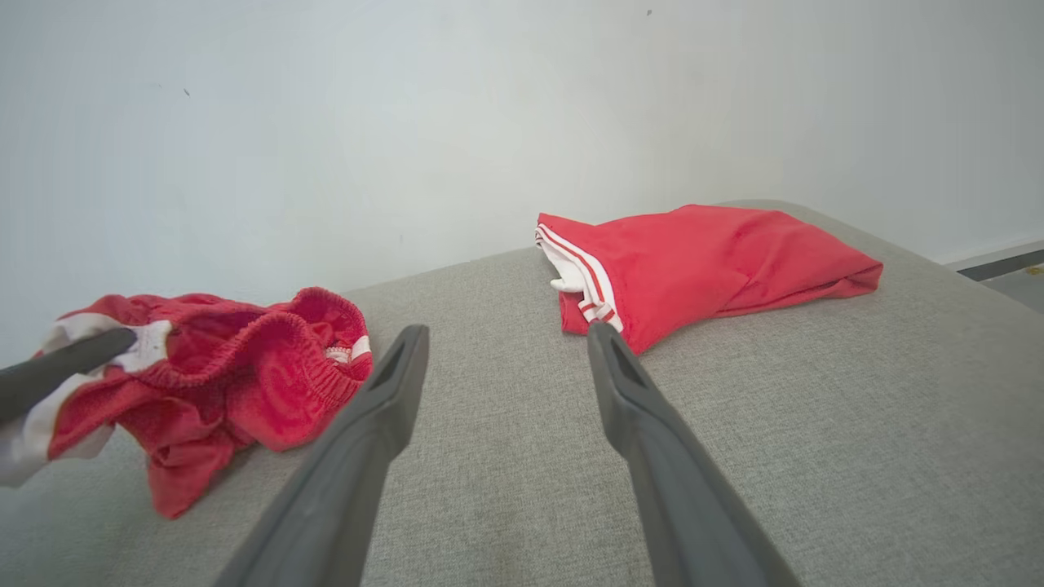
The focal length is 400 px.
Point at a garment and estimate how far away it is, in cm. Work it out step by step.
Location: (669, 270)
Edge pixels: (552, 285), (881, 265)
Size in pixels = sqrt((881 - 552)^2 + (285 - 265)^2) = 330 px
Physical size: about 21.1 cm
Distance = focal length * physical size / size in pixels = 400 * 21.1 / 330 = 25.6 cm
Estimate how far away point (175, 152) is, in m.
0.493
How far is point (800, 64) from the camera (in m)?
0.498
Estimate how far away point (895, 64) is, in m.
0.499
